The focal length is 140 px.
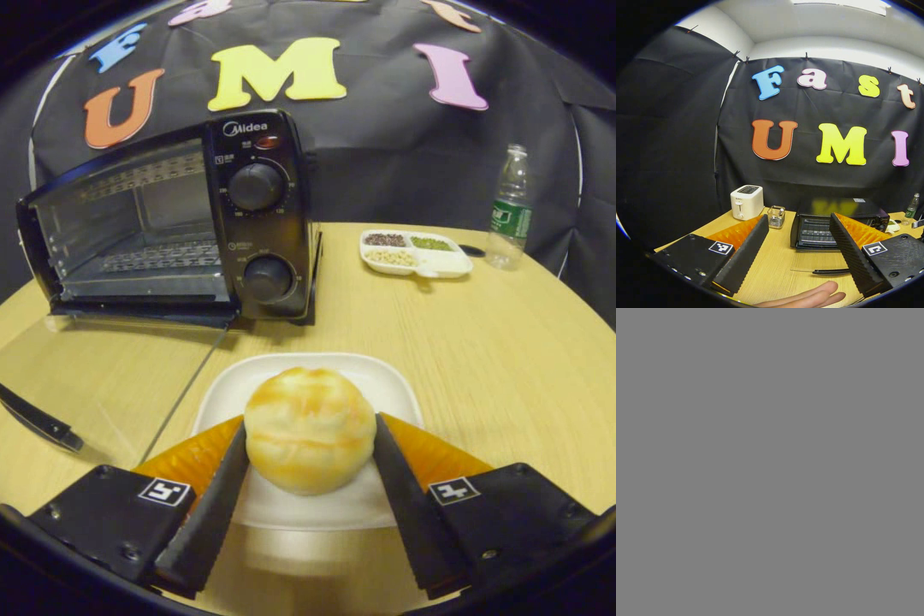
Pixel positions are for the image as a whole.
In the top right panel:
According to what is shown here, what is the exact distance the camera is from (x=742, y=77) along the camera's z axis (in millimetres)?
943

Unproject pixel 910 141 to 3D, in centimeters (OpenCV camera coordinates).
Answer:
(94.3, -11.1, 55.4)

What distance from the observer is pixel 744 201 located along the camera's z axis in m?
0.559

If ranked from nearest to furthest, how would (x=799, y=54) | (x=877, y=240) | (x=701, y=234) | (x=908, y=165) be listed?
(x=877, y=240) → (x=701, y=234) → (x=908, y=165) → (x=799, y=54)

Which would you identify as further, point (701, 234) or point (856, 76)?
point (856, 76)

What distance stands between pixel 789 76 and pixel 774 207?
957 mm

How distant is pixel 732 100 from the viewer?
94.9 centimetres

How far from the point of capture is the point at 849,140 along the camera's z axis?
28.20 inches

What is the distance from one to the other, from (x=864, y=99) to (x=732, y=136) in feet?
3.108

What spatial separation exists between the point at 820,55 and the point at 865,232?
4.115 feet

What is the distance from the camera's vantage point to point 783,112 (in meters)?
0.839

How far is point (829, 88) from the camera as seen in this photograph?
75.2cm

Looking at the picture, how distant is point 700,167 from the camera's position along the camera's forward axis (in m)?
0.836

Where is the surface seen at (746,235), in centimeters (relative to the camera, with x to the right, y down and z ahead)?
(-2.5, 7.9, 9.9)

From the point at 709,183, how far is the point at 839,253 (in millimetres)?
902

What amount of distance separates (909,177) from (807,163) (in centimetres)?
76.5

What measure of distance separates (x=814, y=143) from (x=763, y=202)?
0.489 meters

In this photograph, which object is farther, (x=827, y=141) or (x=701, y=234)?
(x=827, y=141)

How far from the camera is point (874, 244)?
1.98 inches

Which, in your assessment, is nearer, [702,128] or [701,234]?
[701,234]

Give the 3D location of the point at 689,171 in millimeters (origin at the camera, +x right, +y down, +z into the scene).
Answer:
(-529, 117, 759)

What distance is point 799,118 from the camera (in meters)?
0.807

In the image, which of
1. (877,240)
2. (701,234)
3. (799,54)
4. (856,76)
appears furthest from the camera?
(799,54)
